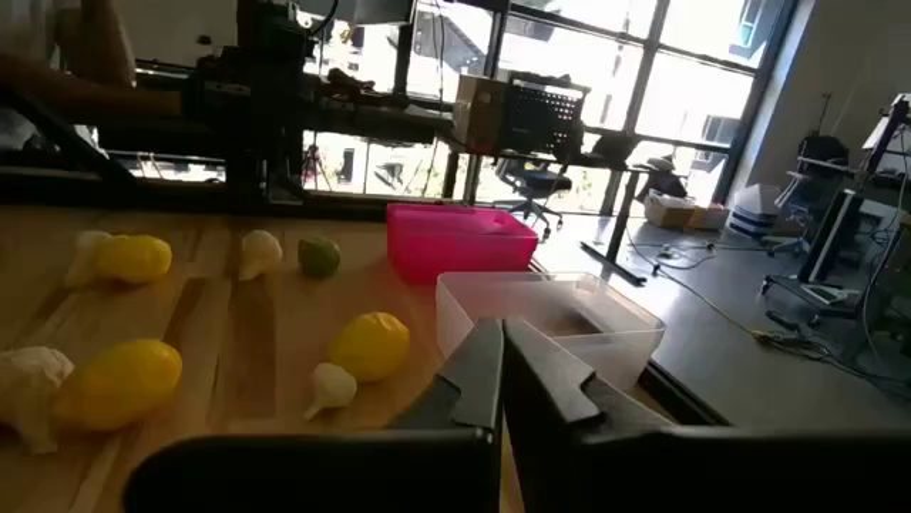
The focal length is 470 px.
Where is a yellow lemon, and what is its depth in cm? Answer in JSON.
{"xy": [134, 255], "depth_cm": 43.9}
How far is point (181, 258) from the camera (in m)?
0.524
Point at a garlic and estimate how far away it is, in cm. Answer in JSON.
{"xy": [333, 382], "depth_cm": 33.0}
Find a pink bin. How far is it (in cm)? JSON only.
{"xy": [444, 240], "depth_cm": 55.0}
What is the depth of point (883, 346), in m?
2.685
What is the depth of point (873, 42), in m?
4.425
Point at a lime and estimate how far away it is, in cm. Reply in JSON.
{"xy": [318, 250], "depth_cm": 53.4}
